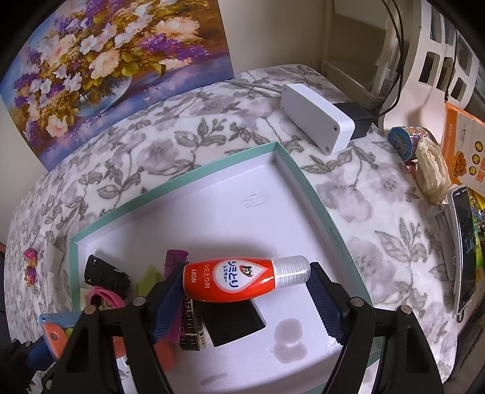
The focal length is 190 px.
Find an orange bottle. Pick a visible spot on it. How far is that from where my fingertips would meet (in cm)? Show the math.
Where the fingertips would meet: at (247, 264), depth ≈ 12.9 cm
Orange bottle: at (231, 279), depth ≈ 9.6 cm
Ahead = object depth - fingertip depth = 9.6 - 12.9 = -3.3 cm
Right of the fingertips ≈ -0.9 cm
Down from the fingertips ≈ -0.1 cm
Straight-line distance = √(ahead² + right² + down²) = √((-3.3)² + (-0.9)² + (-0.1)²) = 3.4 cm
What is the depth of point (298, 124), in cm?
22.4
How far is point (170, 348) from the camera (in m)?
0.125
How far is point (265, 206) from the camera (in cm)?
18.1
